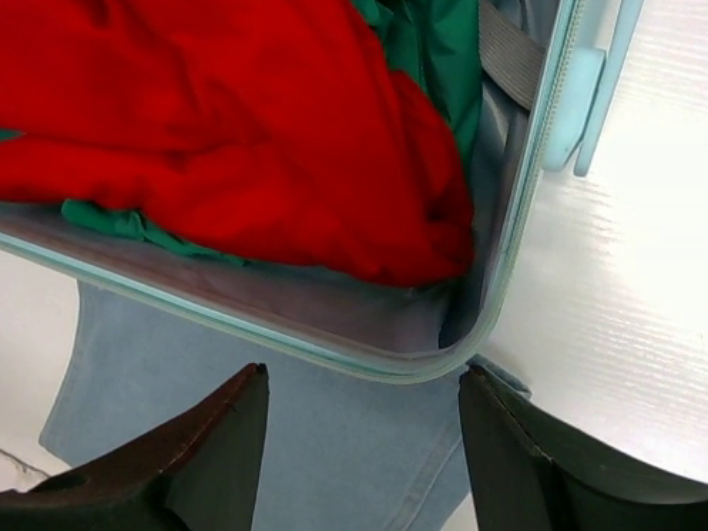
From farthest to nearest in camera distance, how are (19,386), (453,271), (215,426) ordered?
1. (19,386)
2. (453,271)
3. (215,426)

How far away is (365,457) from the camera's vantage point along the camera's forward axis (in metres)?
0.32

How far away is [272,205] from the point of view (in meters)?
0.26

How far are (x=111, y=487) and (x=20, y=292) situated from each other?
0.43 m

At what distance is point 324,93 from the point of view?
0.20 m

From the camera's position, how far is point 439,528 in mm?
316

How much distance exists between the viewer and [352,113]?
0.20 meters

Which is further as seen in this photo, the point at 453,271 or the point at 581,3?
the point at 453,271

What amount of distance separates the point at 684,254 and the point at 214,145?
23.5cm

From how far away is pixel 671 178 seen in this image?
0.897 ft

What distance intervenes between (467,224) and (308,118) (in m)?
0.09

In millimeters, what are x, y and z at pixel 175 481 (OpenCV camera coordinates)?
(-24, 30, 76)

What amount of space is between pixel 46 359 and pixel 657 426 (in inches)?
16.91

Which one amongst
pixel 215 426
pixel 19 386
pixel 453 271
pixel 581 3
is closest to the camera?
pixel 215 426

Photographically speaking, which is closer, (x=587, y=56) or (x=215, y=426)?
(x=215, y=426)

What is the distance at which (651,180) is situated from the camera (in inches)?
10.89

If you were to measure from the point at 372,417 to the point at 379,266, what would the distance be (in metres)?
0.11

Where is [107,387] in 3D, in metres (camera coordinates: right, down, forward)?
(-0.176, 0.088, 0.401)

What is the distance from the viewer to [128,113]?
256 mm

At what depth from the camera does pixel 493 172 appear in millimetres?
263

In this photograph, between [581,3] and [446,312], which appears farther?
[446,312]

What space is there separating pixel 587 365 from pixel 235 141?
213 millimetres

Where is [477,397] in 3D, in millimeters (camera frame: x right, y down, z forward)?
(27, 29, 122)
